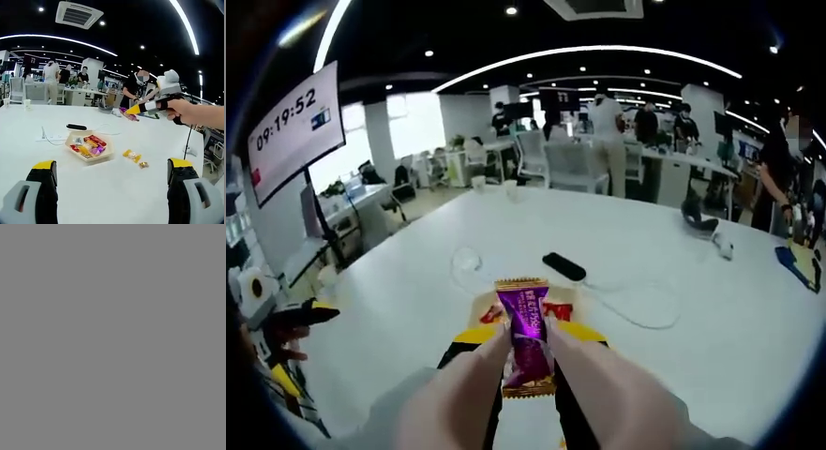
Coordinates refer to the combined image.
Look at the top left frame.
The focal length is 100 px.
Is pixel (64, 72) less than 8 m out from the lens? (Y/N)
Y.

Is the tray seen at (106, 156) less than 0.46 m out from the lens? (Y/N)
Y.

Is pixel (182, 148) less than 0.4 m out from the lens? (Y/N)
N.

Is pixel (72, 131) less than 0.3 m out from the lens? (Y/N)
N.

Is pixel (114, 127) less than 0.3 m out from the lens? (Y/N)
N.

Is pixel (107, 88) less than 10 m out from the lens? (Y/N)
Y.

